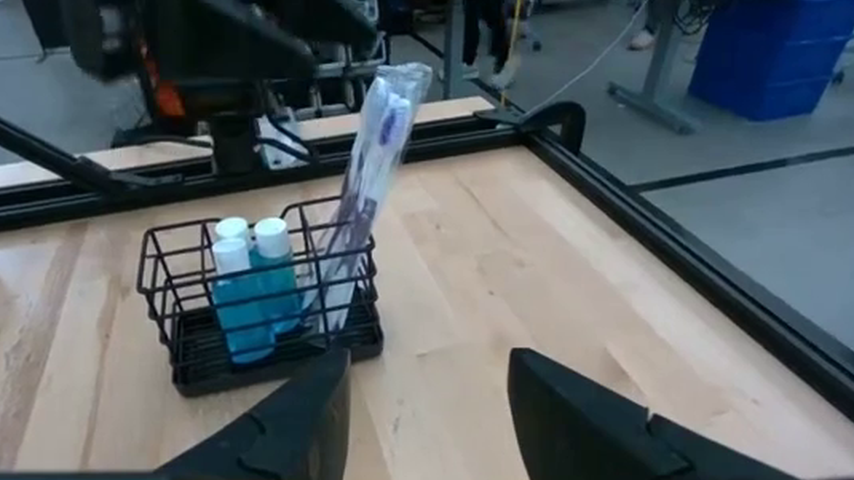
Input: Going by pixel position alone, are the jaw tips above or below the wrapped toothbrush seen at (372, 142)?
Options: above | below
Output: below
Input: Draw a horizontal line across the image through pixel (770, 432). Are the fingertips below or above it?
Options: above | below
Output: above
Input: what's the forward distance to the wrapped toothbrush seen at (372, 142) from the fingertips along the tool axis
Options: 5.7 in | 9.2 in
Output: 9.2 in
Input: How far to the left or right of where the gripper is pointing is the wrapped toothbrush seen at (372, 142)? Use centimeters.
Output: 1.5 cm left
